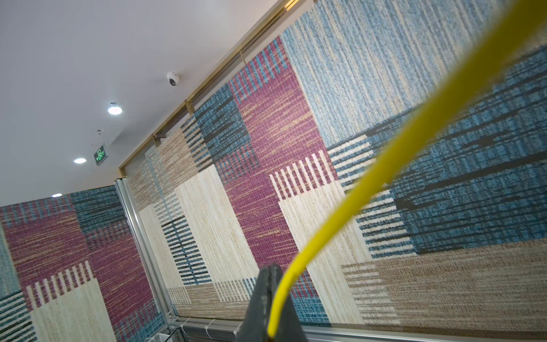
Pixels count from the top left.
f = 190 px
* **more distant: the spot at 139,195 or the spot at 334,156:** the spot at 139,195
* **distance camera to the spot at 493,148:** 10 inches
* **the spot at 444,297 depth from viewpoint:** 13 inches
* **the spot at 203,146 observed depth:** 20 inches
